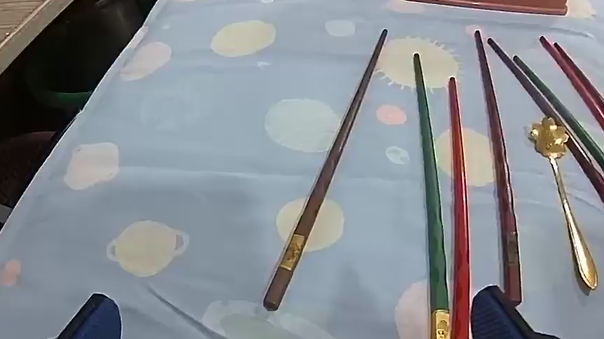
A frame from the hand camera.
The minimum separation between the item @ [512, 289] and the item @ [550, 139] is 0.018 m.
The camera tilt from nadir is 40°.
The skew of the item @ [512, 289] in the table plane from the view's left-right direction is 79°.
